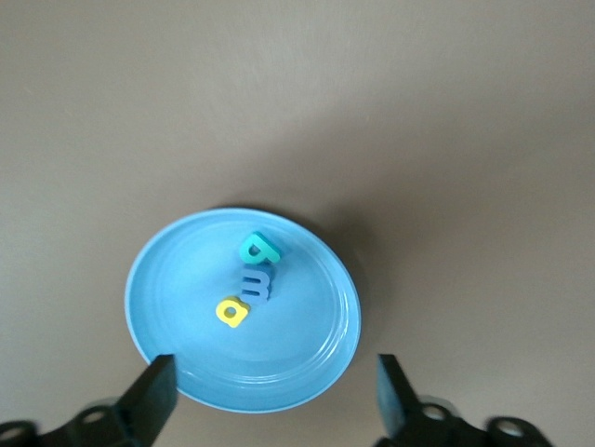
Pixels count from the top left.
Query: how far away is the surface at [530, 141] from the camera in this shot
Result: About 10.7 inches.
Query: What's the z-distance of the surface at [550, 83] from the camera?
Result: I'd say 10.2 inches.
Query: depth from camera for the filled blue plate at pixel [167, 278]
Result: Its depth is about 12.0 inches.
